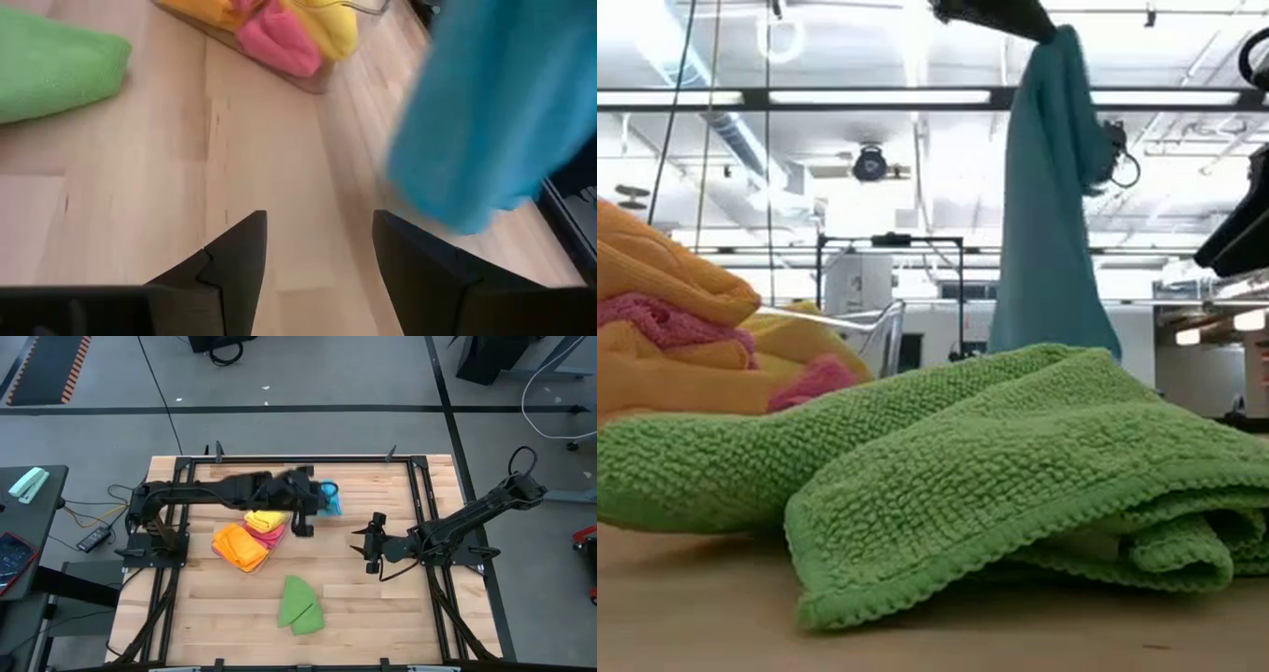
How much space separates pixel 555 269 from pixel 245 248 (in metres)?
0.387

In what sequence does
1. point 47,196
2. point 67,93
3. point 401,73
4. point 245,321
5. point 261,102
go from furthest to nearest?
point 401,73 > point 261,102 > point 67,93 > point 47,196 > point 245,321

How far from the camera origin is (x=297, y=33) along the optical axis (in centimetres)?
30.2

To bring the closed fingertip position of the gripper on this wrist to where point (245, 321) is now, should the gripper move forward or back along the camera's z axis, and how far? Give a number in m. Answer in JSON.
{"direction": "back", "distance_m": 0.033}

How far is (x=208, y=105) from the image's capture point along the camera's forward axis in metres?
0.276

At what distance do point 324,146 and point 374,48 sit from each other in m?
0.226

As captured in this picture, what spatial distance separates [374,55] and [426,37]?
16.8cm

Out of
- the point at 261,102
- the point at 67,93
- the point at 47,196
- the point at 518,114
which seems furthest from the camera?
the point at 261,102

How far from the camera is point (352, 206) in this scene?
0.270 m

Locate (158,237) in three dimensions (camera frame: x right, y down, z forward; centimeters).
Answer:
(-9.2, 4.5, 20.1)

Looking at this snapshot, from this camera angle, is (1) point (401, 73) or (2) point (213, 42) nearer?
(2) point (213, 42)

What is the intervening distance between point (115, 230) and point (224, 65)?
19.3 cm

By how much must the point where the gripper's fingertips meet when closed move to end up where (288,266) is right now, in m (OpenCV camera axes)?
(-0.017, 0.051, 0.111)

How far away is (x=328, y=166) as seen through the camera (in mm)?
286

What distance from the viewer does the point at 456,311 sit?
0.203 feet

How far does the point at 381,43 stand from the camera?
458mm

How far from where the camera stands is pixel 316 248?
0.236 m

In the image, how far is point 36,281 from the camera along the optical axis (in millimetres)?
167

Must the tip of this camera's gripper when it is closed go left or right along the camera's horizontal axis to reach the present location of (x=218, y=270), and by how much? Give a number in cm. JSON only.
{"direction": "left", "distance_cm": 2.7}

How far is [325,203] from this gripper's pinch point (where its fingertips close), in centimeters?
15.3

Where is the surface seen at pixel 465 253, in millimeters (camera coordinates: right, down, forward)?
(40, 20, 71)

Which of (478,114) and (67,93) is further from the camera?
(67,93)

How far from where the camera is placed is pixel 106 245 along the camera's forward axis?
0.188 metres

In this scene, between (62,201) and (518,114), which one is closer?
(518,114)

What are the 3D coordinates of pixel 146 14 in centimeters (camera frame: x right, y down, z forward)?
(-15.7, -16.4, 31.5)

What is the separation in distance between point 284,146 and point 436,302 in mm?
222
